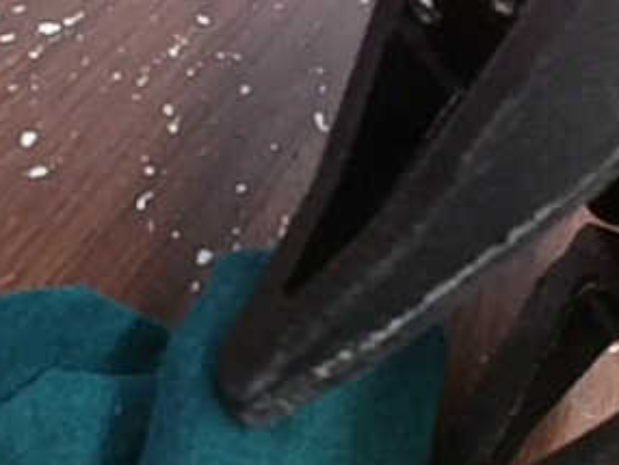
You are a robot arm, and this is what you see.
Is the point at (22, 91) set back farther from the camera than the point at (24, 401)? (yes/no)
yes
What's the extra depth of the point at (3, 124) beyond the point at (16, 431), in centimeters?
5.0 centimeters
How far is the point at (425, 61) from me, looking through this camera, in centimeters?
10.8 centimeters
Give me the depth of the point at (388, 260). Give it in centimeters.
7.9 centimeters
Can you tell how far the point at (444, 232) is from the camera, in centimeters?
7.7 centimeters
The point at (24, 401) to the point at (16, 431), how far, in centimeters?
0.6 centimeters
